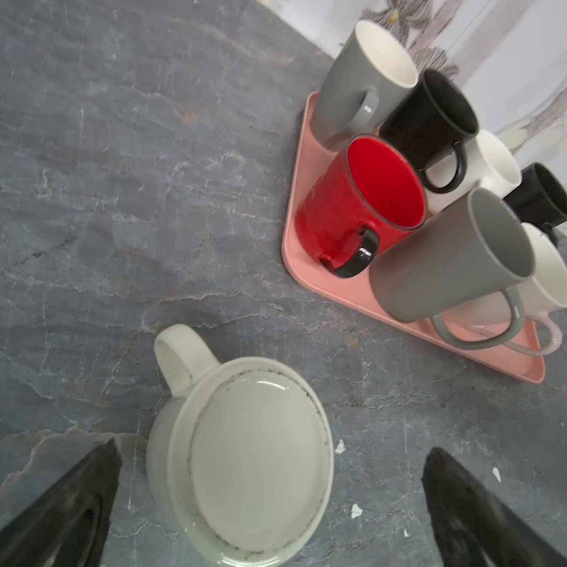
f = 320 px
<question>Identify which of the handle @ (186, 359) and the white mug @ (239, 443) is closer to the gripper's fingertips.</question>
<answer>the white mug</answer>
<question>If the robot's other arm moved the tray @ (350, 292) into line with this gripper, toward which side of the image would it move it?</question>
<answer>left</answer>
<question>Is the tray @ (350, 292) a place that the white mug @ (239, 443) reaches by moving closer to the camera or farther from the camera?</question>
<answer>farther</answer>
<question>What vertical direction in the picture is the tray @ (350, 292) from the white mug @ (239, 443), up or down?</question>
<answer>up</answer>
